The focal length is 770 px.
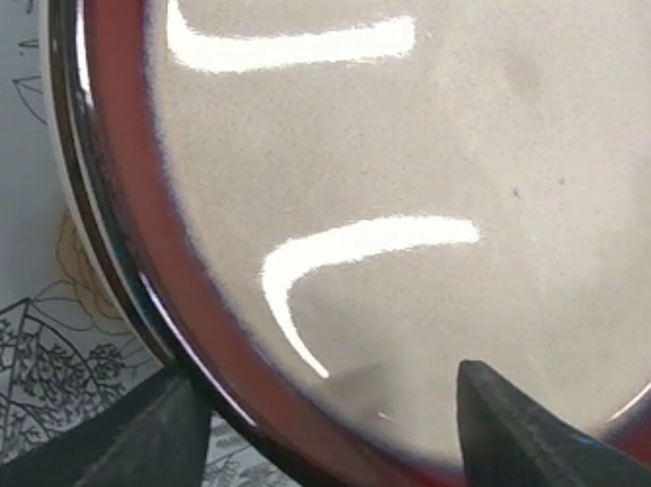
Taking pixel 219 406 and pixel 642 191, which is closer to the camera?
pixel 219 406

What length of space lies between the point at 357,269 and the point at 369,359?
0.75 inches

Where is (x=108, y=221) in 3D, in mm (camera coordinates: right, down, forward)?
(-35, -3, 123)

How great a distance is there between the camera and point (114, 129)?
0.127 meters

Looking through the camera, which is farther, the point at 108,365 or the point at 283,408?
the point at 108,365

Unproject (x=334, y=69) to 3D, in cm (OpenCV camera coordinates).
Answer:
(0.2, -3.6, 16.2)

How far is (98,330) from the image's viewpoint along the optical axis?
0.580 ft

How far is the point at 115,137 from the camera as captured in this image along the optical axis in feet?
0.416

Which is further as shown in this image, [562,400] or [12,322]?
[562,400]

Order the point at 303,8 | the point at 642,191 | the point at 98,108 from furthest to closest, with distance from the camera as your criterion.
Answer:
the point at 642,191
the point at 303,8
the point at 98,108

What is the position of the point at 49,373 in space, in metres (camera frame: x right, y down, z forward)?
(-0.061, 0.029, 0.169)

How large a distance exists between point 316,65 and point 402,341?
61 mm

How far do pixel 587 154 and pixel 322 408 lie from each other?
3.99 inches

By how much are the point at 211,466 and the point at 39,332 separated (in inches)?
2.50

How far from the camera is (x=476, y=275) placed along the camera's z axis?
0.179m

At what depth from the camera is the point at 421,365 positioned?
0.167 m

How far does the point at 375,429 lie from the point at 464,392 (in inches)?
1.04

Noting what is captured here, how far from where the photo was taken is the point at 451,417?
0.553 feet

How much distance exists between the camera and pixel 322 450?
138 mm

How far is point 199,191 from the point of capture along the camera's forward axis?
0.143 m

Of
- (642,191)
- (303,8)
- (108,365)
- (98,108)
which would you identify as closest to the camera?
(98,108)

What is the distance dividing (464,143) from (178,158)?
0.072m

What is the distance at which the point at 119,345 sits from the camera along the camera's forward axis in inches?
7.11
